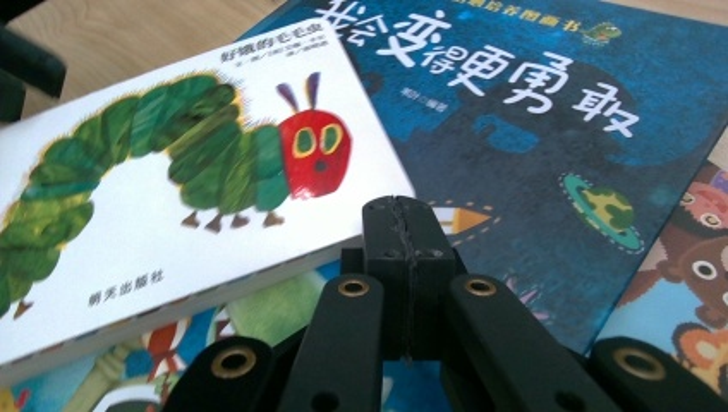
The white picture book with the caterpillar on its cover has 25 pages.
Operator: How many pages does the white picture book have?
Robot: 25 pages
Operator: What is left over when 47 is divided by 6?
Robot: A remainder of 5
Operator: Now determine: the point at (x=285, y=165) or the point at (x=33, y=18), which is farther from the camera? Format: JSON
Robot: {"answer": "point at (x=33, y=18)"}
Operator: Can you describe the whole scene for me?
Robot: Several illustrated children's books overlap on a light wooden surface. A white one shows a green caterpillar with a red head, and a dark blue one has white Chinese lettering and a ringed green planet. Black gripper parts extend into view from the bottom.
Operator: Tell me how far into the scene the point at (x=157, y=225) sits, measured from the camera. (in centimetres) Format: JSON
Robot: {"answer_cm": 13.0}
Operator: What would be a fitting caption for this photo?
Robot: A black gripper reaches over a spread of colorful Chinese picture books.
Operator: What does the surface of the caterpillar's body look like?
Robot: It is made of overlapping patches in varied shades of green, with a streaky, painted texture.
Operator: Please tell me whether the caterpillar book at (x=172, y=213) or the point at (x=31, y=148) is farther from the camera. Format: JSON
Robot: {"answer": "point at (x=31, y=148)"}
